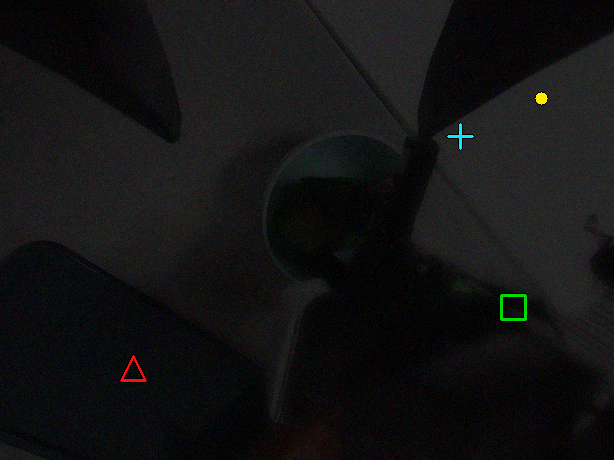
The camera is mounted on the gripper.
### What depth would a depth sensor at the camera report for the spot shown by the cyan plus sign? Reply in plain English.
The spot shown by the cyan plus sign sits about 15 inches away.

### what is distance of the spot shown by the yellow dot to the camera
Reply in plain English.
Roughly 15 inches.

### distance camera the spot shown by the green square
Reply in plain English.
I'd say 8 inches.

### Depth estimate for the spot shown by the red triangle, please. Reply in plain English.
Estimated at 14 inches.

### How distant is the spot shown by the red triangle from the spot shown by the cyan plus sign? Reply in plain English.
About 13 inches.

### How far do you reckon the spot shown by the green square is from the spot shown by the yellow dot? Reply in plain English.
Roughly 10 inches in a straight line.

